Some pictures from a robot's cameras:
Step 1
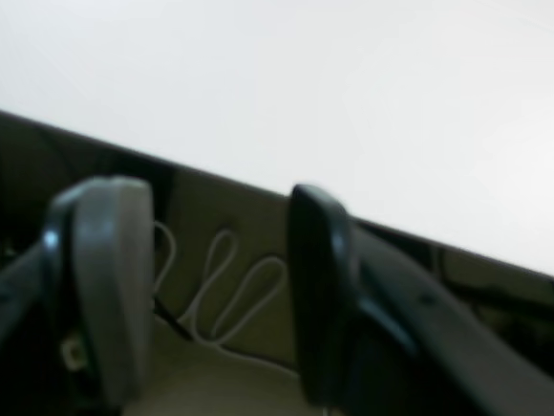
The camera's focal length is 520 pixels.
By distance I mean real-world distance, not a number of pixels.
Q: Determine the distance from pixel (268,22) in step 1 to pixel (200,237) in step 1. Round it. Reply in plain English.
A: The estimated distance from pixel (200,237) in step 1 to pixel (268,22) in step 1 is 0.74 m.
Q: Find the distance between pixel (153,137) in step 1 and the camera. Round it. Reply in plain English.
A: The distance from the camera to pixel (153,137) in step 1 is 0.19 m.
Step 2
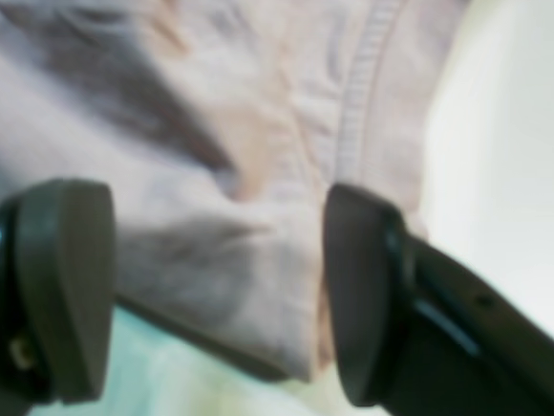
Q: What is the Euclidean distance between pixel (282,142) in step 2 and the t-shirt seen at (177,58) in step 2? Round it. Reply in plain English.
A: The direct distance between pixel (282,142) in step 2 and the t-shirt seen at (177,58) in step 2 works out to 0.04 m.
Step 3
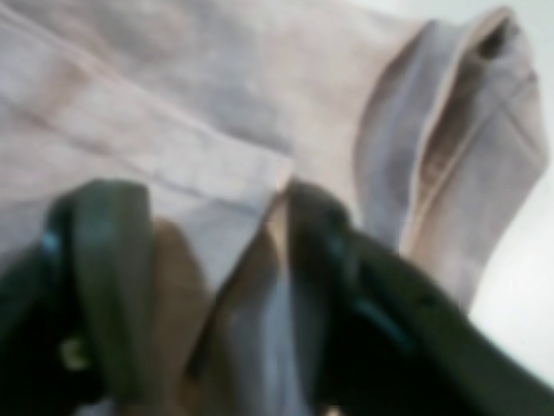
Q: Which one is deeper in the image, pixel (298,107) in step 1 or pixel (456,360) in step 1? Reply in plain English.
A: In terms of distance to the camera, between pixel (456,360) in step 1 and pixel (298,107) in step 1 the larger belongs to pixel (298,107) in step 1.
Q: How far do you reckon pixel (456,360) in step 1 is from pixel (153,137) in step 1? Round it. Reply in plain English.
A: Pixel (456,360) in step 1 and pixel (153,137) in step 1 are 0.15 m apart.
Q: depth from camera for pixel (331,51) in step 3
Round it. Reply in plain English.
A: Pixel (331,51) in step 3 appears at a camera distance of 0.13 m.
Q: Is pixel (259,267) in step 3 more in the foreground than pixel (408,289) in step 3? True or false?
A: False.
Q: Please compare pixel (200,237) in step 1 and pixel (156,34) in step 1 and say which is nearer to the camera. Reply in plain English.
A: Between pixel (200,237) in step 1 and pixel (156,34) in step 1, the one that comes first in depth is pixel (156,34) in step 1.
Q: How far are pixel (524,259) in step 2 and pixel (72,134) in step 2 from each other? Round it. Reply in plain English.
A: The distance from pixel (524,259) in step 2 to pixel (72,134) in step 2 is 0.14 m.
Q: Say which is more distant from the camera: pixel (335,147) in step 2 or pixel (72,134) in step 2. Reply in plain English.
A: Comparing pixel (335,147) in step 2 with pixel (72,134) in step 2, the object at greater depth is pixel (335,147) in step 2.
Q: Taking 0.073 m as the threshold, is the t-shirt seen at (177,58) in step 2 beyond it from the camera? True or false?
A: True.
